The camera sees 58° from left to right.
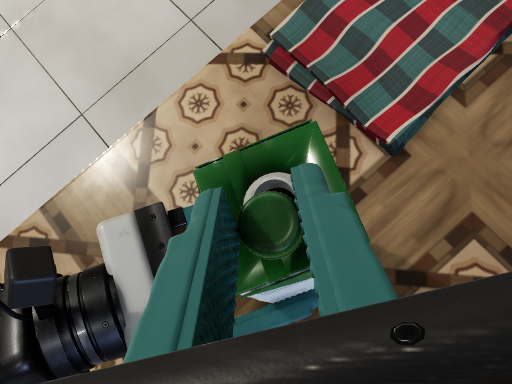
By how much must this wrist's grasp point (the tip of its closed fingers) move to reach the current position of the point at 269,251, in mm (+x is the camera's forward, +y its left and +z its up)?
(-5, -2, -18)

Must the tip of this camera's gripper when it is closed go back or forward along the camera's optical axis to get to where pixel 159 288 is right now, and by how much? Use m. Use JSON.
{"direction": "back", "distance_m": 0.065}

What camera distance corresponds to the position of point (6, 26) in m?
1.408

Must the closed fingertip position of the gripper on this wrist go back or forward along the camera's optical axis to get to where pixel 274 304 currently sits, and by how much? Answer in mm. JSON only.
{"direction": "forward", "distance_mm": 126}

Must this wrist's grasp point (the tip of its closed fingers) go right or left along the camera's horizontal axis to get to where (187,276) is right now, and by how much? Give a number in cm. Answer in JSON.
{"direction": "left", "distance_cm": 2.1}

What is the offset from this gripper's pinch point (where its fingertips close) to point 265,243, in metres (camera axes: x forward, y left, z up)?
(-0.004, 0.000, -0.015)

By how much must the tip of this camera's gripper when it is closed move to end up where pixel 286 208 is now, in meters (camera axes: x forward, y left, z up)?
(-0.002, -0.009, -0.002)

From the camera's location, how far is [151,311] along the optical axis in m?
0.111

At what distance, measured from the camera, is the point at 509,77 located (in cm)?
44.3

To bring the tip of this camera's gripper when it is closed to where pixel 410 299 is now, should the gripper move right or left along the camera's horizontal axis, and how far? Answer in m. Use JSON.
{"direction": "right", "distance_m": 0.021}

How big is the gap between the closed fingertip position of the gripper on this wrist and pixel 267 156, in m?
0.047

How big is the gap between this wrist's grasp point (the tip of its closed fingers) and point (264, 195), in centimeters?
0.4

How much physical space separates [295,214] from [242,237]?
0.023m

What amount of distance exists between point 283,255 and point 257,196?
1.02 inches

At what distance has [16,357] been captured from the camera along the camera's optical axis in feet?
0.879

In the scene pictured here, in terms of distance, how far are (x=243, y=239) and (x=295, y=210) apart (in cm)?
2.3

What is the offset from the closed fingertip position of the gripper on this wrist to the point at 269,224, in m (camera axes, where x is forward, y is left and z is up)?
(-0.002, -0.002, -0.008)

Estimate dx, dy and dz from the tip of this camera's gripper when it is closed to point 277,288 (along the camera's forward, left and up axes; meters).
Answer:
(0.054, -0.008, -0.045)

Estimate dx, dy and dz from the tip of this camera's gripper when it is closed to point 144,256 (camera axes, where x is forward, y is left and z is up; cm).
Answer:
(12.1, 7.7, -3.8)

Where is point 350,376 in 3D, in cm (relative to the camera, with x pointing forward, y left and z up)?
(6.1, -1.2, -2.4)
